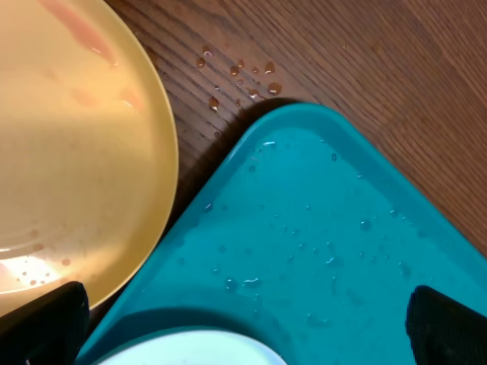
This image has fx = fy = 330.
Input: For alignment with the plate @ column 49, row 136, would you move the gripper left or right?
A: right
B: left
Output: B
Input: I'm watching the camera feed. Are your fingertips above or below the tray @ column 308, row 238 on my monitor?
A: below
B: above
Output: A
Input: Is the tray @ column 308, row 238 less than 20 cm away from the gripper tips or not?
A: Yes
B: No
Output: A
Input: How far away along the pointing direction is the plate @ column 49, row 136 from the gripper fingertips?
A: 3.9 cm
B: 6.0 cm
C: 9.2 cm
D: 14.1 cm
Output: C
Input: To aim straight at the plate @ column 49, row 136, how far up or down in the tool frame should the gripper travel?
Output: 2.0 cm up
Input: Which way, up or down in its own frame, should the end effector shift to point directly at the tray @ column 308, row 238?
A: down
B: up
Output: A
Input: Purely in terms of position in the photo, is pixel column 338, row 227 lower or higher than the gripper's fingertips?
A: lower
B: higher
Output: B
